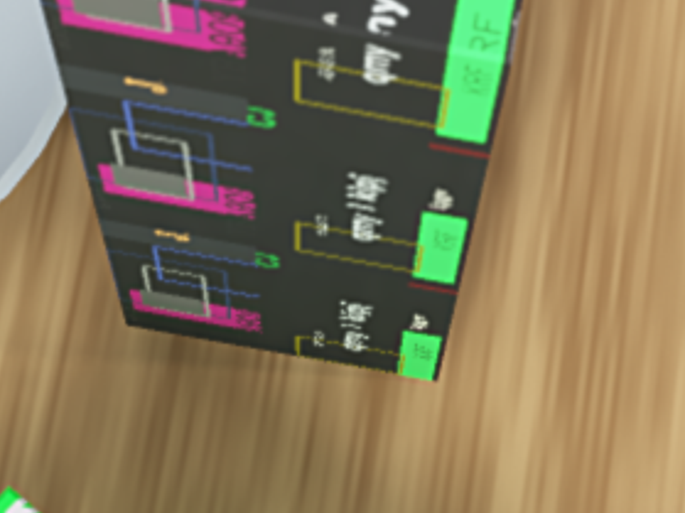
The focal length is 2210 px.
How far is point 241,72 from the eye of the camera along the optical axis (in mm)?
309

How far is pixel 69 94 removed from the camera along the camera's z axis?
1.082 ft

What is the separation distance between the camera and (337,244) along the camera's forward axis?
0.373 metres

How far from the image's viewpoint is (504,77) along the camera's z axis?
11.53 inches
